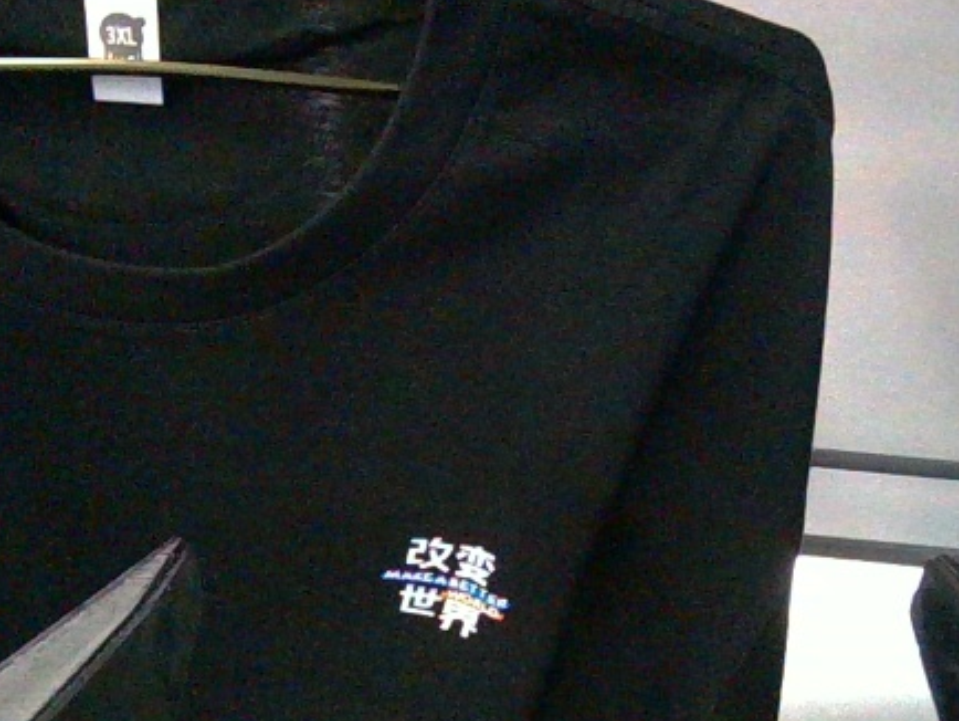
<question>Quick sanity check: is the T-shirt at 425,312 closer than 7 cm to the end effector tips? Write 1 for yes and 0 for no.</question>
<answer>0</answer>
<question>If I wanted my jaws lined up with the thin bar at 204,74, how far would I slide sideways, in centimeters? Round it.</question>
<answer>left: 8</answer>
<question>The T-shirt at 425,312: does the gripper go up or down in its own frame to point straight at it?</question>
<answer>down</answer>
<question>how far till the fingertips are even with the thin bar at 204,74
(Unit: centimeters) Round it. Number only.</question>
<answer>17</answer>
